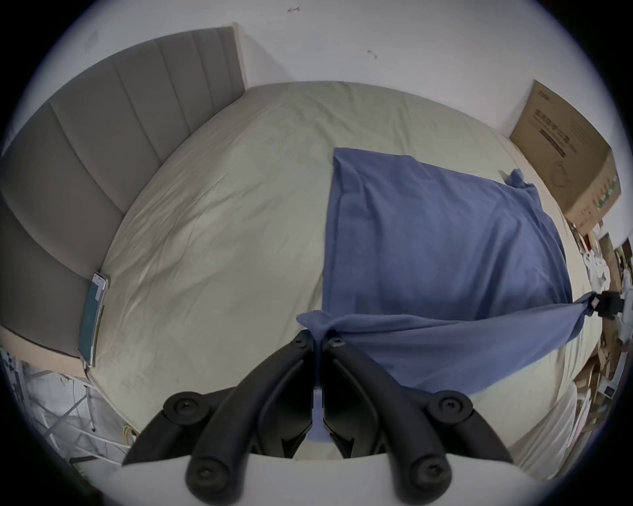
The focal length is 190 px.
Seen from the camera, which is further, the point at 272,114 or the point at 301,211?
the point at 272,114

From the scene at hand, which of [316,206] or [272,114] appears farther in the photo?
[272,114]

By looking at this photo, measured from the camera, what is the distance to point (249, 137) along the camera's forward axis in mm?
332

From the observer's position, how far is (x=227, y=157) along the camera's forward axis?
11.78 inches

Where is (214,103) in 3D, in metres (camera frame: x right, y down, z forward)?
(-0.352, -0.518, 0.446)

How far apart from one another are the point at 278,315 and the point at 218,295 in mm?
72

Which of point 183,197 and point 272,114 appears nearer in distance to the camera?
point 183,197

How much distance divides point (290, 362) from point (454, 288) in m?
0.203

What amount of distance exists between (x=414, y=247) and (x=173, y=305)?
29.7cm

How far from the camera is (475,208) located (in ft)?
0.791

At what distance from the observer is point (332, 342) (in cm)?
8.8

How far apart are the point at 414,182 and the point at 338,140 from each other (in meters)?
0.162

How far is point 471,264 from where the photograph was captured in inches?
7.57

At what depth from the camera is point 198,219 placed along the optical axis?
0.231 m

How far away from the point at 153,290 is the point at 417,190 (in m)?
0.403

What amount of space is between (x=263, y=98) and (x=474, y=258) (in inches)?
29.22

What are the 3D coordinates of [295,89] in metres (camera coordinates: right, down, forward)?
(-0.082, -0.632, 0.533)

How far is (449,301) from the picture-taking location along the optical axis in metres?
0.173

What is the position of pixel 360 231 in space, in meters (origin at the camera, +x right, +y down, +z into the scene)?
(0.052, -0.027, 0.217)

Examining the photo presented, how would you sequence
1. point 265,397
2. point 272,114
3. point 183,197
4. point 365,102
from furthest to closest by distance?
point 365,102
point 272,114
point 183,197
point 265,397

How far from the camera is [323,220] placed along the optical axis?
0.225 metres

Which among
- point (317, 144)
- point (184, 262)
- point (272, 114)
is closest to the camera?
point (184, 262)

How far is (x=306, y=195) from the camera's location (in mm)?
246
